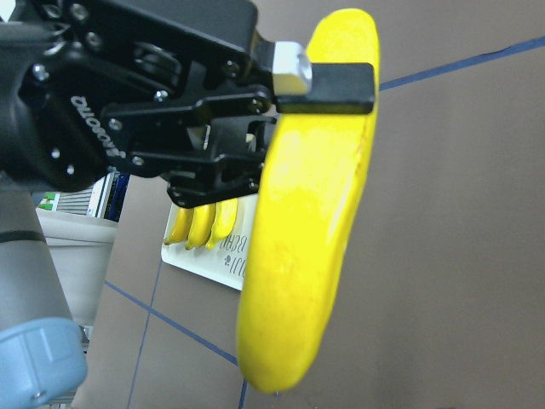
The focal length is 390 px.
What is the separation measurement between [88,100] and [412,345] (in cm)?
35.8

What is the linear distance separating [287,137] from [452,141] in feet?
1.032

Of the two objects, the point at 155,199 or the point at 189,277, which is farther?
the point at 155,199

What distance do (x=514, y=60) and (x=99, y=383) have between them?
3.717ft

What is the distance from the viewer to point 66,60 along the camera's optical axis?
140mm

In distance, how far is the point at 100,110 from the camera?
15.5cm

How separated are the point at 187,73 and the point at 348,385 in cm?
39.4

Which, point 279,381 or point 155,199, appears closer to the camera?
point 279,381

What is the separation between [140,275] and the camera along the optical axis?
3.231 feet

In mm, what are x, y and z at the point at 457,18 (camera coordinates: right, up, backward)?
(202, 203, -431)

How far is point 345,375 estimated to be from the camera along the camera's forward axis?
436mm

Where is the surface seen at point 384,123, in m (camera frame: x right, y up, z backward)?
(0.135, 0.097, -0.478)

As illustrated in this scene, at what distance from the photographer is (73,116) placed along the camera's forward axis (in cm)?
15.9

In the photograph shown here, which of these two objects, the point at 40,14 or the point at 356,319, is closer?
the point at 40,14

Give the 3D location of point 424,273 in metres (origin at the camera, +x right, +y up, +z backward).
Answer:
(0.150, -0.069, -0.391)

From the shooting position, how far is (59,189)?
0.170 meters

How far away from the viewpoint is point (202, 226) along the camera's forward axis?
727mm

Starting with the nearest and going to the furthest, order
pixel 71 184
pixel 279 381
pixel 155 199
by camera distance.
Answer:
pixel 279 381 → pixel 71 184 → pixel 155 199

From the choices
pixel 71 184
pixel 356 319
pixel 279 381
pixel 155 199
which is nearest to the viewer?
pixel 279 381

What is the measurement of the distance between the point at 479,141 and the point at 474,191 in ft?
0.162

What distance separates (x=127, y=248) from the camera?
110.9 cm

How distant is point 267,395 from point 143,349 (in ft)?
1.461

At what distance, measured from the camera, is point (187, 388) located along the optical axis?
68.6 cm
